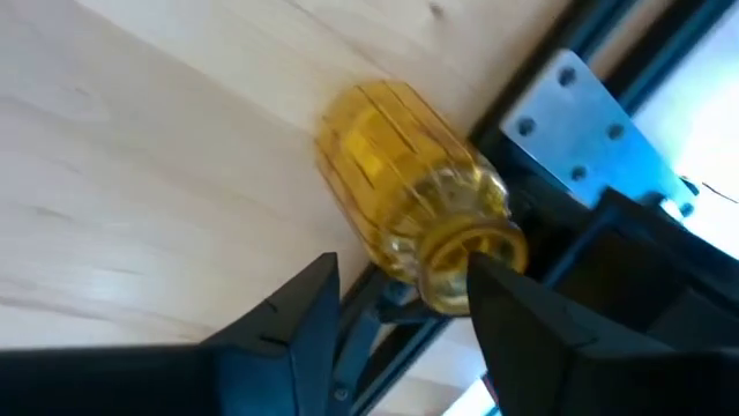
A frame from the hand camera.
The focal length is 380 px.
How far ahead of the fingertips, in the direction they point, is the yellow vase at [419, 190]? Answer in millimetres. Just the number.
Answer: 20
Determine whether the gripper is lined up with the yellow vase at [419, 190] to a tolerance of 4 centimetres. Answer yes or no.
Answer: yes
